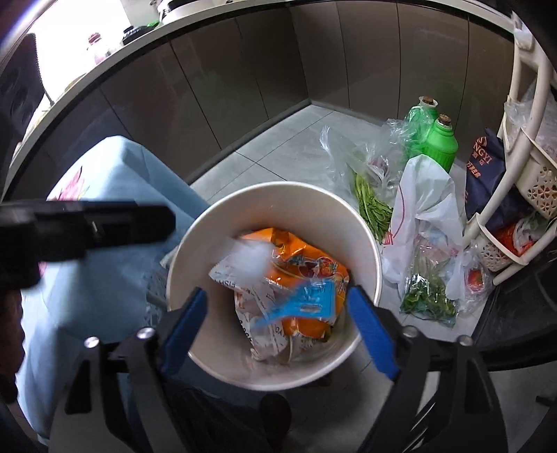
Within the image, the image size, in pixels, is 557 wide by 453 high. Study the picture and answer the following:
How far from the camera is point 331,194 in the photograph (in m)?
0.193

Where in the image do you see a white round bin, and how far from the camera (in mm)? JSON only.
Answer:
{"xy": [279, 188], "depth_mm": 222}

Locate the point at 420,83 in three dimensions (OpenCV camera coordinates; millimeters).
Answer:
(598, -630, 595)

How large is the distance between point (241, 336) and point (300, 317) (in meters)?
0.096

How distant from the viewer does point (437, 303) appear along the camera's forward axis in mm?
452

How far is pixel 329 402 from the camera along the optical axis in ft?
1.441

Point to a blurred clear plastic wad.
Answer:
[247, 261]

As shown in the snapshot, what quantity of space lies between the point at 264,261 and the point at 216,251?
59 millimetres

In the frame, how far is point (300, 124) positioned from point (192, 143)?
1.990 feet

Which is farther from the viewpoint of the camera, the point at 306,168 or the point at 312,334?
the point at 306,168

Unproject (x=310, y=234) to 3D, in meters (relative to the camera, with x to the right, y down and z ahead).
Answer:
(0.037, 0.003, 0.258)

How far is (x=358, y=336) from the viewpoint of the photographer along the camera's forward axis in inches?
4.88

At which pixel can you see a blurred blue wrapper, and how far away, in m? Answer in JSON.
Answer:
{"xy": [306, 301], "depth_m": 0.222}

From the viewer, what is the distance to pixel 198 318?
0.315 feet

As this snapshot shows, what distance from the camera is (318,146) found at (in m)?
0.970

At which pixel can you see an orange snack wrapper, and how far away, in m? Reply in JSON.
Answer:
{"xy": [303, 258], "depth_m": 0.248}

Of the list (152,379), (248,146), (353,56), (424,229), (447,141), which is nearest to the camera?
(152,379)

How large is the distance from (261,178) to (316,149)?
0.301m

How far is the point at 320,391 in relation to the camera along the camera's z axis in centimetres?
46.5

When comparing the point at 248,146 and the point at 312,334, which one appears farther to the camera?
the point at 248,146

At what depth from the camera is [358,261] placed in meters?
0.201
